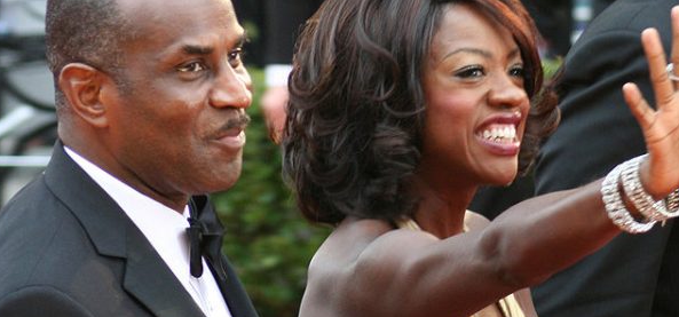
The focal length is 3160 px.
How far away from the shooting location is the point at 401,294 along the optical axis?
5.16 m

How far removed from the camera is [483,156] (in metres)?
5.74

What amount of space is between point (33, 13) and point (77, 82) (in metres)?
11.3

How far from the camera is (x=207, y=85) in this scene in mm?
5224

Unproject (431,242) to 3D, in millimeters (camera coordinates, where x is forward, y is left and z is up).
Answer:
(5254, -152, -139)

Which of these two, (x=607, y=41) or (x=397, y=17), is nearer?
(x=397, y=17)

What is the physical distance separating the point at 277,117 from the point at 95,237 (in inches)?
123

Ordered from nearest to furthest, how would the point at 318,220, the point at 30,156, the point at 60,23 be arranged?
the point at 60,23 → the point at 318,220 → the point at 30,156

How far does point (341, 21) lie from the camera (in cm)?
591

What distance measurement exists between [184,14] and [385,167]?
82 centimetres

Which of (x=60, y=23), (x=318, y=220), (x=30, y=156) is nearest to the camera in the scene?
(x=60, y=23)

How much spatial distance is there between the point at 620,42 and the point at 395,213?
133 cm

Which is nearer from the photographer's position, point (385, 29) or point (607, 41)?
point (385, 29)

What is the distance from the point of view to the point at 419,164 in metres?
5.91

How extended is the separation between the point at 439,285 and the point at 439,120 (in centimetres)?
80

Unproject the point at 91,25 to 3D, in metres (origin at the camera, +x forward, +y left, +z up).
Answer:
(5.12, 0.40, 0.21)

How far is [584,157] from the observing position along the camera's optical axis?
7.03 metres

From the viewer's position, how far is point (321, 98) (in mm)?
5918

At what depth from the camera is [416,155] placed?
229 inches

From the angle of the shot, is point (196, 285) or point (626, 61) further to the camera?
point (626, 61)

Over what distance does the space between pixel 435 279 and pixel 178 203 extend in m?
0.62

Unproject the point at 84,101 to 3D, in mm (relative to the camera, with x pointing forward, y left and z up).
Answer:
(5132, 414, 93)

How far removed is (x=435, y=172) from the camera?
5.93 m
